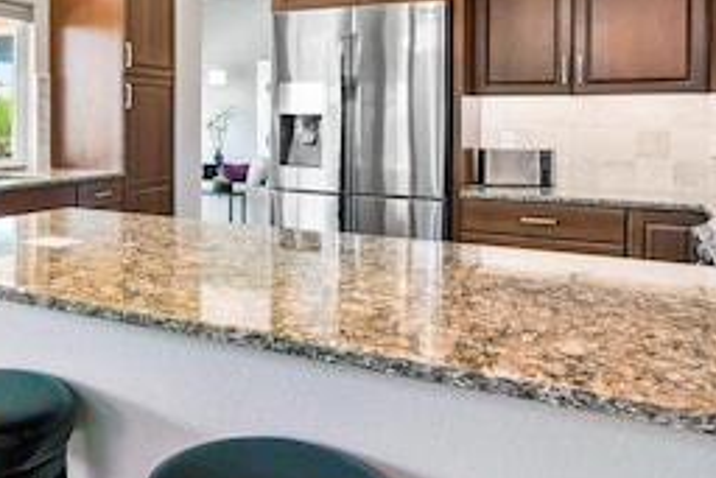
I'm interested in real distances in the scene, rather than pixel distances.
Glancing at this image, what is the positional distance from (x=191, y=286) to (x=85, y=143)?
3.56 meters

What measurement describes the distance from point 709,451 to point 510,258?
0.67 m

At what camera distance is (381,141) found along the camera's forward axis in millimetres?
3920

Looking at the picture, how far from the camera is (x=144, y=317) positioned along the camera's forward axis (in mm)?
1261

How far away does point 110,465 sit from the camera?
5.52 ft

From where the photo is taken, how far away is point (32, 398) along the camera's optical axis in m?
1.48

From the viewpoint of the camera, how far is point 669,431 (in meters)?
1.28

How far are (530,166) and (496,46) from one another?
69 centimetres

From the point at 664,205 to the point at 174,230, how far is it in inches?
89.9

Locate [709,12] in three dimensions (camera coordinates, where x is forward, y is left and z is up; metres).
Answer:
(3.74, -1.56, 1.08)

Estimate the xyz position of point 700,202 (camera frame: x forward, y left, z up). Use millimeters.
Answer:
(3601, -1405, 195)

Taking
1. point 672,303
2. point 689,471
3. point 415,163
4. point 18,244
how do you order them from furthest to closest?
1. point 415,163
2. point 18,244
3. point 672,303
4. point 689,471

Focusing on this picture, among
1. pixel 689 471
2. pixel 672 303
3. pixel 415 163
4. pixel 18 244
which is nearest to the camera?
pixel 689 471

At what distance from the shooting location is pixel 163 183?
16.5 feet

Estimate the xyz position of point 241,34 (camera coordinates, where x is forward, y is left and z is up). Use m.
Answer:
(10.23, 1.67, 2.94)

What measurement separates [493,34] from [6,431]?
3.32 metres

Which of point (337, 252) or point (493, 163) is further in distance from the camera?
point (493, 163)

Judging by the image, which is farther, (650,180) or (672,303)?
(650,180)

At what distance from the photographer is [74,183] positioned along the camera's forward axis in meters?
4.09

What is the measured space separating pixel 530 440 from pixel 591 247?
242cm

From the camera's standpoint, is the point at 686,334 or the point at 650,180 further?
the point at 650,180

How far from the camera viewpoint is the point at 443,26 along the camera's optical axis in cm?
380

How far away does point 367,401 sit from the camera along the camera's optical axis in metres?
1.43
